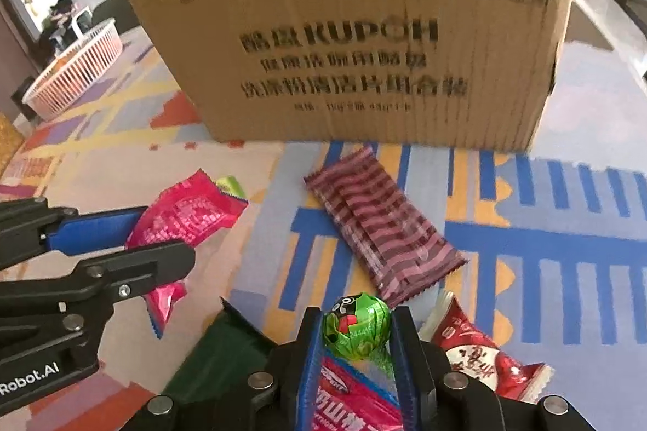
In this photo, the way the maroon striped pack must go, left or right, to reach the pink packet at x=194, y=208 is left.
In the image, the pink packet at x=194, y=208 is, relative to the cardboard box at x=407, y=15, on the left.
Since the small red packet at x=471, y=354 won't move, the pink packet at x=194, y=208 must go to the right in the image to meet it.
